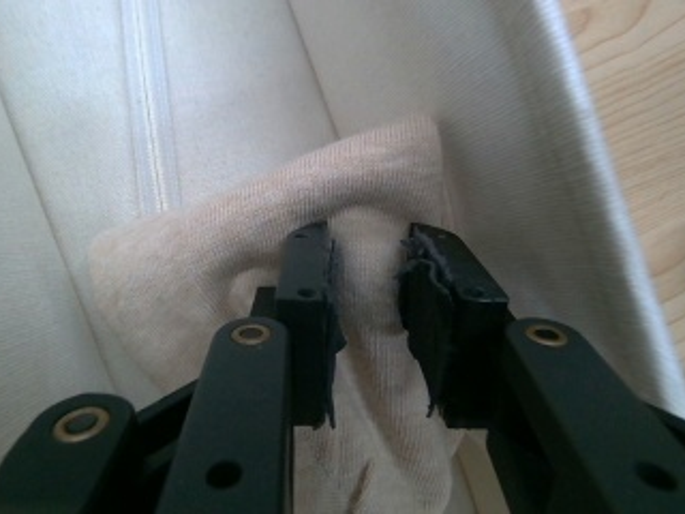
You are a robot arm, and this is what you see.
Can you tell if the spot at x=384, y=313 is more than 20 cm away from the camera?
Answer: No.
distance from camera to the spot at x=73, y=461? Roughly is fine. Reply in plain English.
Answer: Approximately 5 cm.
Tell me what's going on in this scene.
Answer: A black gripper with two jaws is held open over a soft, rumpled beige knit item. The item rests on a pale, woven-looking material with seams, and light wood grain shows at the right side.
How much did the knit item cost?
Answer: The photo doesn't show a price, so I can't tell what it cost.
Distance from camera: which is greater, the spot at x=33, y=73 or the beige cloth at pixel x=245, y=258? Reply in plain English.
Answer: It would be the spot at x=33, y=73.
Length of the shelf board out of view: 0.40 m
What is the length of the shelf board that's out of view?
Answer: The shelf board is given as 0.40 m long.
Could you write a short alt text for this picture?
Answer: A black two-fingered gripper reaches toward a piece of beige knit fabric lying on a pale surface with seams.
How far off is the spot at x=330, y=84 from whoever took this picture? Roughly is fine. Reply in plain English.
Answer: About 15 cm from the camera.
